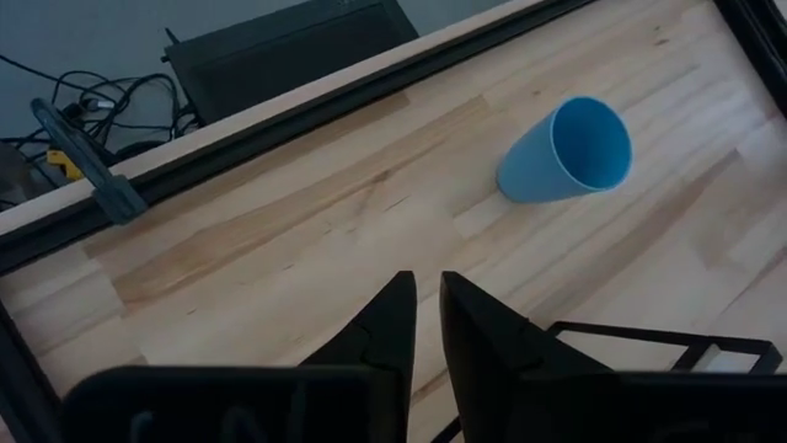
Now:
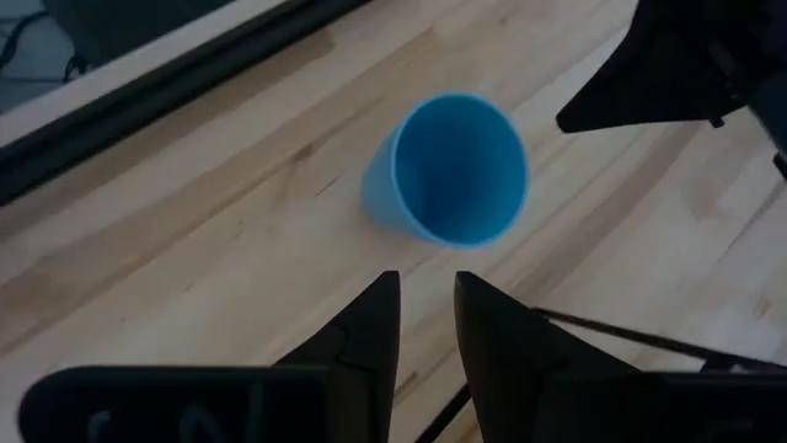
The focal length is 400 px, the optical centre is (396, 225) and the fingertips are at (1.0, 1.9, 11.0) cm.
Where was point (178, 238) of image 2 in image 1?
[283, 232]
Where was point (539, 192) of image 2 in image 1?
[560, 228]
